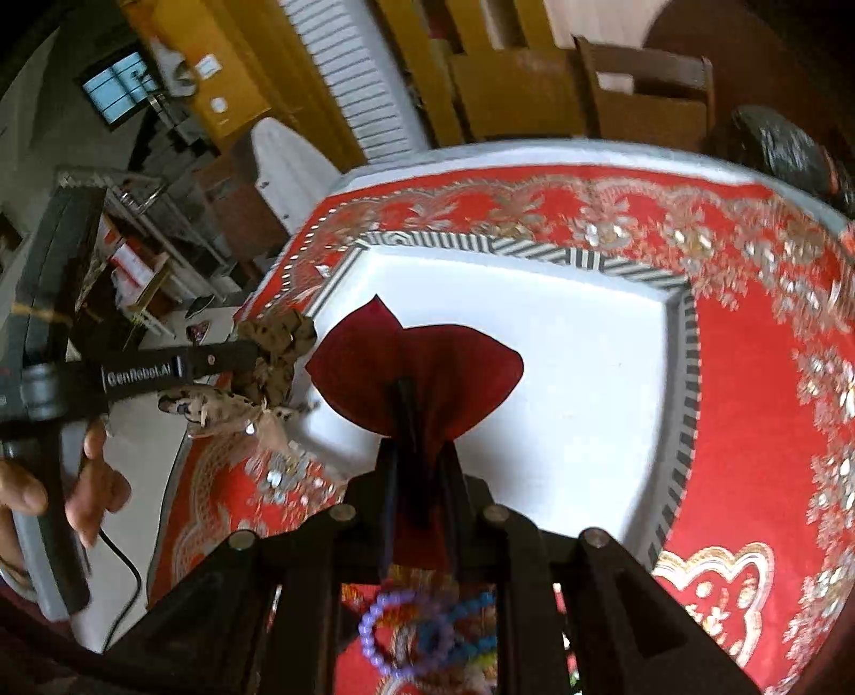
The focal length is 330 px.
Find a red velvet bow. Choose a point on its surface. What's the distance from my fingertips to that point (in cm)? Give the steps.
Where the fingertips would meet: pixel (415, 456), depth ≈ 12.9 cm
Red velvet bow: pixel (461, 372), depth ≈ 12.4 cm
Forward = object depth − fingertip depth = 12.4 − 12.9 = -0.5 cm
Right of the fingertips ≈ 1.7 cm
Down from the fingertips ≈ -3.4 cm
Straight-line distance = √(forward² + right² + down²) = √((-0.5)² + 1.7² + (-3.4)²) = 3.8 cm
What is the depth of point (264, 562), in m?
0.063
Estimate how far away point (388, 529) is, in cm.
7.8
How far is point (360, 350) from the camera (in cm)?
12.7
